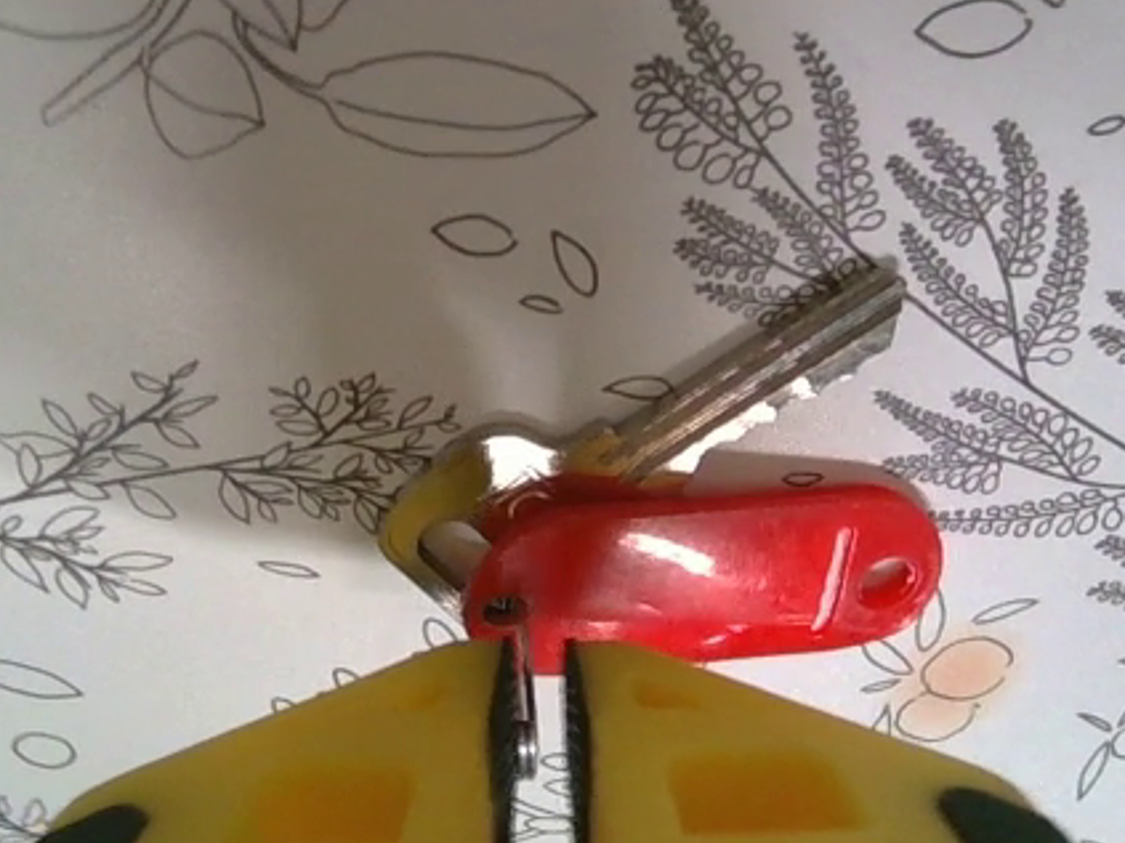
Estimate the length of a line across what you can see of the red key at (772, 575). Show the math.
Real size ~ 4.7 cm
Opposite edges: (474, 575), (937, 575)
Size in pixels = 937 - 474 = 463 px
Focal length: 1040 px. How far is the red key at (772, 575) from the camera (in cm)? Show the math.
Depth = focal length * real size / size in pixels = 1040 * 4.7 / 463 = 10.6 cm
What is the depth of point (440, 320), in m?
0.09
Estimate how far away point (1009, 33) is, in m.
0.08
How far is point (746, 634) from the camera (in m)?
0.10
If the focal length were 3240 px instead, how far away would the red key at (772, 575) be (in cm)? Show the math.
Depth = focal length * real size / size in pixels = 3240 * 4.7 / 463 = 32.9 cm
